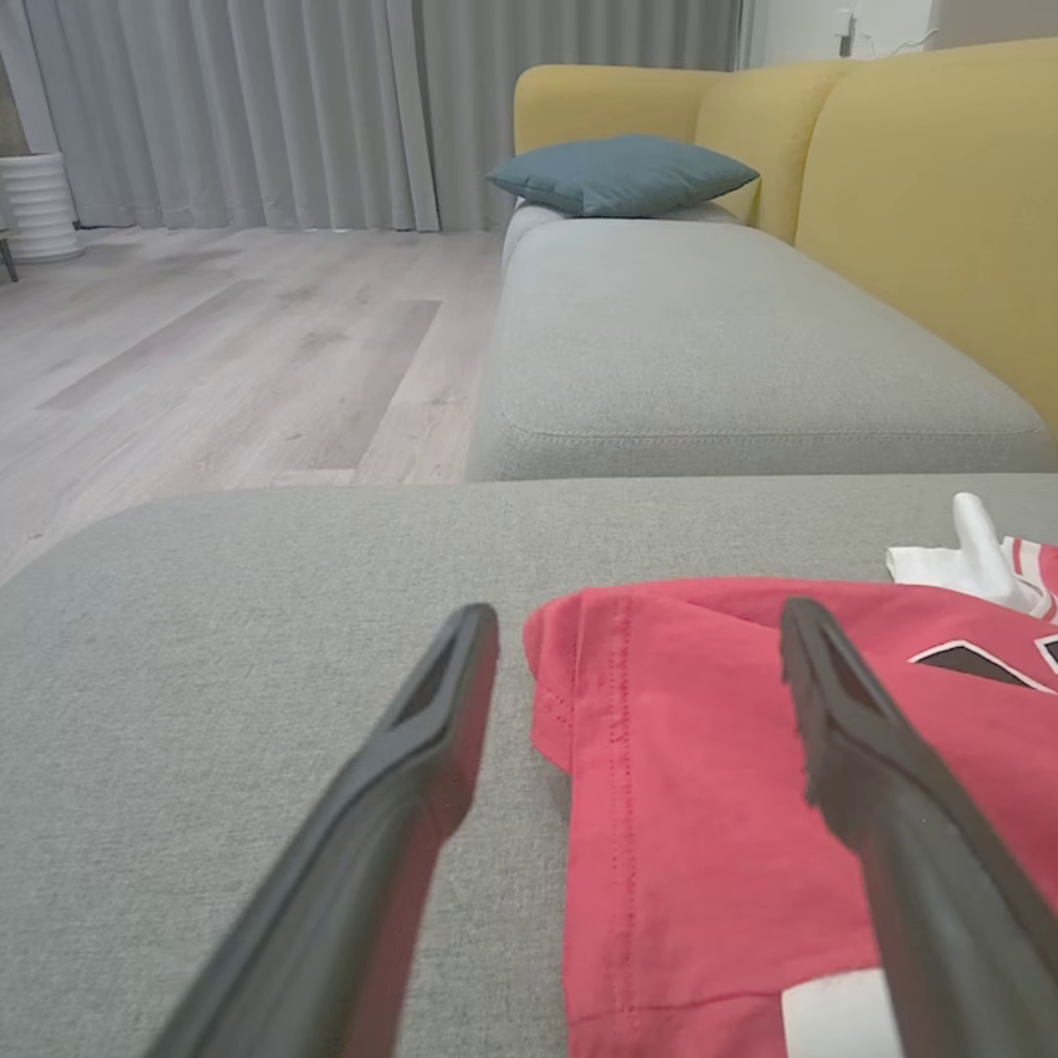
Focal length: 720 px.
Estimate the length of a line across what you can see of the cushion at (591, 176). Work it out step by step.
Physical size: about 64.6 cm
Edges: (488, 176), (756, 176)
Apparent size = 756 - 488 = 268 px
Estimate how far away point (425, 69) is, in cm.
309.0
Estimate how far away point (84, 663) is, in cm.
30.0
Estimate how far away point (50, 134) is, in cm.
299.9
